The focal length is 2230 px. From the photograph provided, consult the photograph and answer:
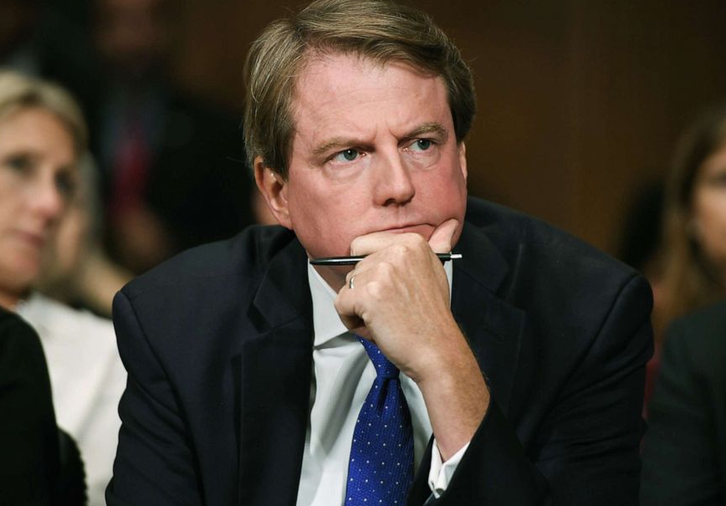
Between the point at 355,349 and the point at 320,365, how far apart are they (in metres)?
0.07

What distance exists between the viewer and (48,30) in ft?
31.6

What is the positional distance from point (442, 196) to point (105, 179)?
6221 millimetres

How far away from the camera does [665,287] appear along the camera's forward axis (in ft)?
25.1

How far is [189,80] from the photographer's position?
10045mm

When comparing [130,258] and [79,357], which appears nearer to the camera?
[79,357]

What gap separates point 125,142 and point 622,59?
2.27m

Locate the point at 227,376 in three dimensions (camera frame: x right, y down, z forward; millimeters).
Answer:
(-227, 208, 3749)

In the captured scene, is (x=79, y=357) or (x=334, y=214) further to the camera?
(x=79, y=357)

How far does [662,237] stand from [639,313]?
4799mm

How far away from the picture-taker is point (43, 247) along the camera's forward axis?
6.43 metres

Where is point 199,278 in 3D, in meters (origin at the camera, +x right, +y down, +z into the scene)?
(-0.29, 0.05, 3.95)

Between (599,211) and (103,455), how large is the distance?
200 inches

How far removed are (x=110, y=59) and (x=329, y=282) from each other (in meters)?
6.00

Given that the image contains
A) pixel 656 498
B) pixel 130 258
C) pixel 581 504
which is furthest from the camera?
pixel 130 258

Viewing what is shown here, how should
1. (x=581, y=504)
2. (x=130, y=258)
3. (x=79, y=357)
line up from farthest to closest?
(x=130, y=258), (x=79, y=357), (x=581, y=504)

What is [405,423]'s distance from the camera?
3699mm

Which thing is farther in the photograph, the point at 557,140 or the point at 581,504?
the point at 557,140

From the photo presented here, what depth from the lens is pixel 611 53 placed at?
395 inches

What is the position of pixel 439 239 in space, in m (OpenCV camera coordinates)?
(0.12, -0.02, 3.57)

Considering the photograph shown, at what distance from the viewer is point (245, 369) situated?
3716 mm

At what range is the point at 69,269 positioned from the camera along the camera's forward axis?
697 centimetres

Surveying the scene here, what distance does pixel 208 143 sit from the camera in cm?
960
